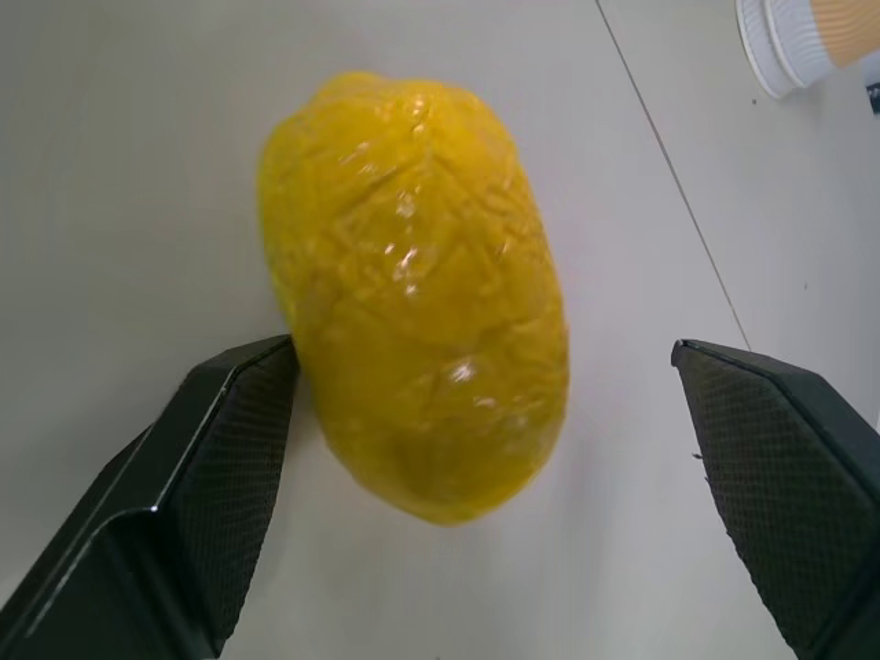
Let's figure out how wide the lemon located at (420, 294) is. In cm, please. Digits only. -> 4.2
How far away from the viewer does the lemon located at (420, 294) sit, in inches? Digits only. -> 2.9
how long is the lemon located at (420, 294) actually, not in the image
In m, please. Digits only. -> 0.074
